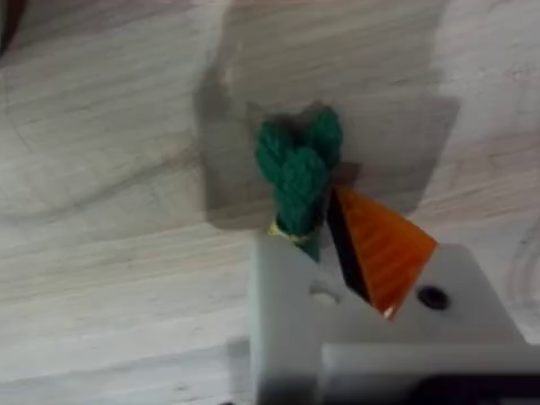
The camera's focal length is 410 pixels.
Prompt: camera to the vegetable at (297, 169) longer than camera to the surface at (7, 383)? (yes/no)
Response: no

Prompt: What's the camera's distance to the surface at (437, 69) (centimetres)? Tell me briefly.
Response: The estimated depth of the surface at (437, 69) from the camera is 16.4 centimetres.

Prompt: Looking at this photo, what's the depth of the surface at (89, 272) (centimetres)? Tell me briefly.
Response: The estimated depth of the surface at (89, 272) from the camera is 19.6 centimetres.

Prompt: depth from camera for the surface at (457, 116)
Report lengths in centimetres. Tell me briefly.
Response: The range from the camera to the surface at (457, 116) is 17.7 centimetres.

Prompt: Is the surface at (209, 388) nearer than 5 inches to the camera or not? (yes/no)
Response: no

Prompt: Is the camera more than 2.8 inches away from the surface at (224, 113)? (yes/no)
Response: yes

